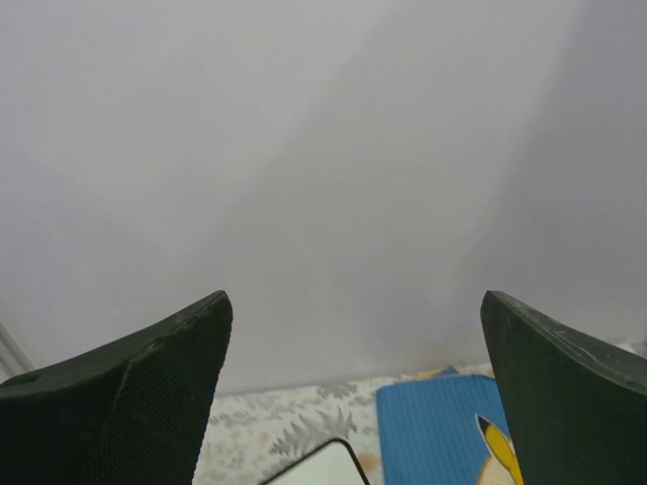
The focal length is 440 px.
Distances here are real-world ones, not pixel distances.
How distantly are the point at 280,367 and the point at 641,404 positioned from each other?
0.826 meters

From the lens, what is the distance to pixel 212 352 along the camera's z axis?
13.5 centimetres

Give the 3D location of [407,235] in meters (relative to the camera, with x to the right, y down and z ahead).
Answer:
(0.136, -0.010, 0.695)

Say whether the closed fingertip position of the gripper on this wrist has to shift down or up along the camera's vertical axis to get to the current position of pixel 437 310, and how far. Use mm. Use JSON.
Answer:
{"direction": "down", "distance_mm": 101}

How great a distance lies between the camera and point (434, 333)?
787 millimetres

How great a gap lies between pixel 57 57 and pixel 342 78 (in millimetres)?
380

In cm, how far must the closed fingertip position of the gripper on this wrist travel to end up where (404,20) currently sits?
51.0

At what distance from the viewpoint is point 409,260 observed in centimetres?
71.7

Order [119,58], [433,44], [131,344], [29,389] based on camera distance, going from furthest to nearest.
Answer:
[119,58] > [433,44] > [131,344] > [29,389]

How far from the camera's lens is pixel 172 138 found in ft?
2.122

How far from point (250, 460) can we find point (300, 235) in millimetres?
392

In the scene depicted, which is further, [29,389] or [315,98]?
[315,98]

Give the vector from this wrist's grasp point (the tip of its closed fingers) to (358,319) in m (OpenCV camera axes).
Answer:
(0.052, 0.119, 0.634)

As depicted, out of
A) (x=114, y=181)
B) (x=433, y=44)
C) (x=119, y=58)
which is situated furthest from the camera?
(x=114, y=181)

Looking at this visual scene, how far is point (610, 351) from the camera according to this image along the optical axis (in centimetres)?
8.9

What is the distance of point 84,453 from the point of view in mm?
74

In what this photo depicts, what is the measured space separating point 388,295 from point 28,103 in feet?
1.987

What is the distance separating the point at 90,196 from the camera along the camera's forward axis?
2.294 ft

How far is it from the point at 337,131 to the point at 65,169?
1.347ft

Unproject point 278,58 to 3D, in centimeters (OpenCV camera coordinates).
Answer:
(-5.8, -24.3, 58.4)

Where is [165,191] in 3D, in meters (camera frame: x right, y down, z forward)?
(-0.239, -0.077, 0.686)

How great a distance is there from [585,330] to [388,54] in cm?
60.3

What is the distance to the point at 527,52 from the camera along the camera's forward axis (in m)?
0.553

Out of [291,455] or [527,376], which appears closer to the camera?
[527,376]

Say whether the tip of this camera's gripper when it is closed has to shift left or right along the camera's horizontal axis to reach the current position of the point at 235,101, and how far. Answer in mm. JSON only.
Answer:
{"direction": "left", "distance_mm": 132}

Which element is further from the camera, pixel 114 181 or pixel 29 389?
pixel 114 181

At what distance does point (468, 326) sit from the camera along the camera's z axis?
774mm
